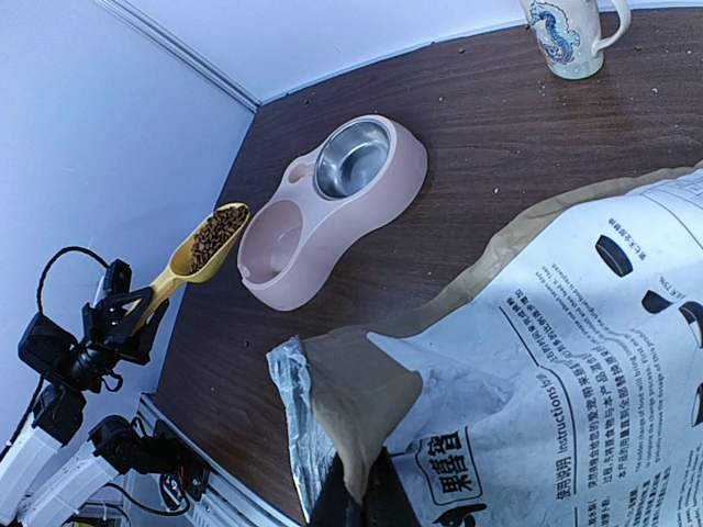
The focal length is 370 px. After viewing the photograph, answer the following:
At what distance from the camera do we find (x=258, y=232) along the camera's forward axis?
20.88 inches

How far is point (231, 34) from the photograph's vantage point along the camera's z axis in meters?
0.639

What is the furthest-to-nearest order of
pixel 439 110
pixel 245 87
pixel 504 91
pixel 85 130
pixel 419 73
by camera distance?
1. pixel 245 87
2. pixel 85 130
3. pixel 419 73
4. pixel 439 110
5. pixel 504 91

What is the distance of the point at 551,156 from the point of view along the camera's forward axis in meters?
0.343

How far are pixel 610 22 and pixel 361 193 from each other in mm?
412

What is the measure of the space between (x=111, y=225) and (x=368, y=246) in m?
0.530

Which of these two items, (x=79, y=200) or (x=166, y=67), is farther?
(x=166, y=67)

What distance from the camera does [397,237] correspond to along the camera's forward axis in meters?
0.427

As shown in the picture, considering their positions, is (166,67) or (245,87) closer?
(166,67)

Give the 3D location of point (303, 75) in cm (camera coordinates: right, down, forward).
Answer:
(-11.3, -39.4, 72.0)

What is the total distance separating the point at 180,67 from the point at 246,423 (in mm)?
751

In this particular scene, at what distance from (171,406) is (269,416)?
0.909ft

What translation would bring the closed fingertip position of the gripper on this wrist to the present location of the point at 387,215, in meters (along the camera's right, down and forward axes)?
(0.034, -0.108, 0.344)

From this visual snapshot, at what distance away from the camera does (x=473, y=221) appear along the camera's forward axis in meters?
0.374

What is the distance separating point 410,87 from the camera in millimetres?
516

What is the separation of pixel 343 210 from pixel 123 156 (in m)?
0.523

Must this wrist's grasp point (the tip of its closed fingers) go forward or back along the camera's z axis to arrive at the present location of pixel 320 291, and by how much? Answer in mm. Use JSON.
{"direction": "forward", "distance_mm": 377}

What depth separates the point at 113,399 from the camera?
618 millimetres

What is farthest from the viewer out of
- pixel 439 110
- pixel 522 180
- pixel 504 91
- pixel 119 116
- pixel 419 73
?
pixel 119 116

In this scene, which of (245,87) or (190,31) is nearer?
(190,31)

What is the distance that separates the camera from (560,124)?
34.7 cm

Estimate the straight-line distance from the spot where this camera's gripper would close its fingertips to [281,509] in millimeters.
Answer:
385

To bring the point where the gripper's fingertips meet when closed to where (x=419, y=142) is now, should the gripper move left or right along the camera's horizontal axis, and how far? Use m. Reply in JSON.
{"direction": "right", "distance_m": 0.076}

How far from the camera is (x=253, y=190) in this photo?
671 mm

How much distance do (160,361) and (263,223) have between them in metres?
0.399

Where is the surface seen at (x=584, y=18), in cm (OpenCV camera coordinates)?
(22.8, -24.3, 26.9)

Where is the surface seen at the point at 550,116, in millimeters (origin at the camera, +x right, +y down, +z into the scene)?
(217, -161, 357)
